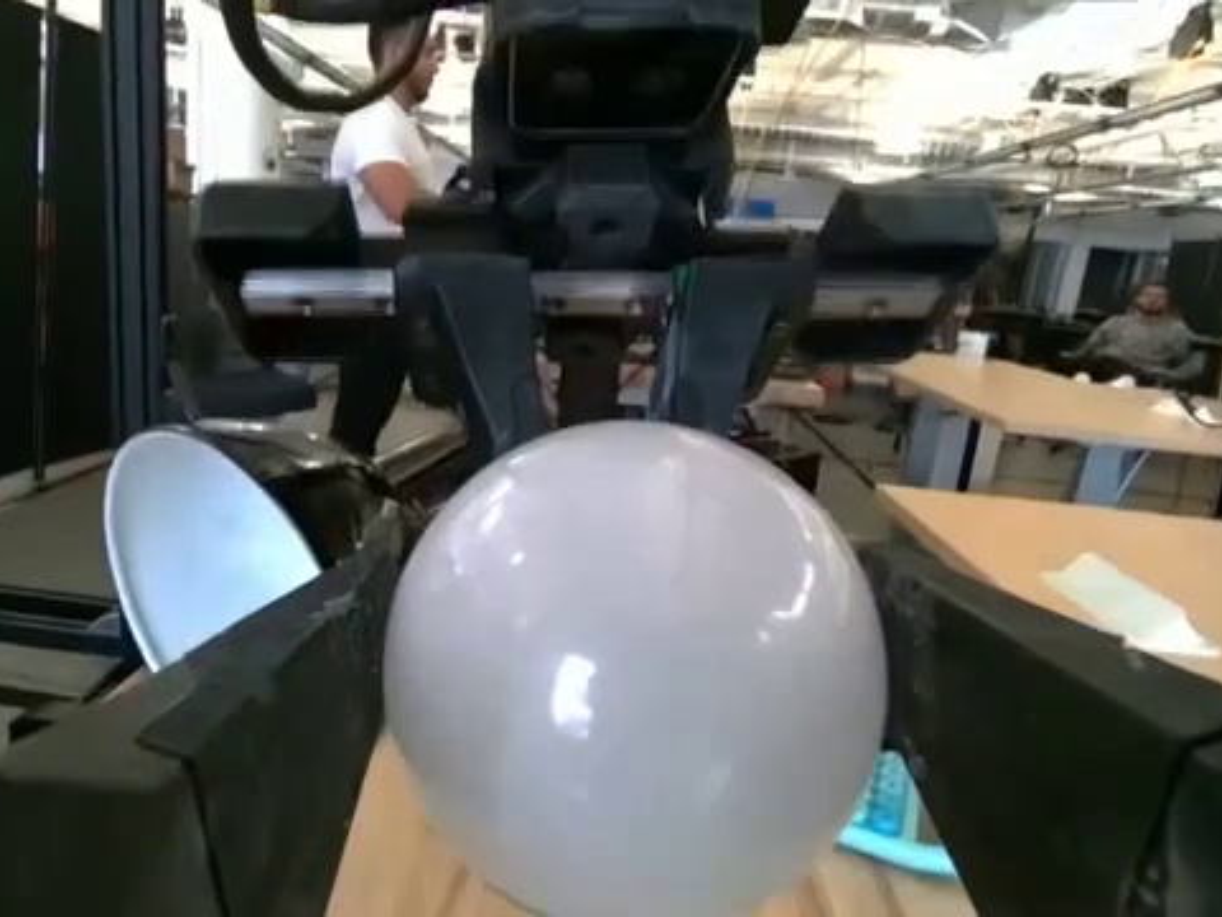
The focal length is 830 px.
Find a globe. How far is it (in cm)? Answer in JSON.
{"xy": [625, 668], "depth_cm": 8.2}
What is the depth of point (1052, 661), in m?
0.074
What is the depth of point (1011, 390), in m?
2.593
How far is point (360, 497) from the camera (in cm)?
26.5
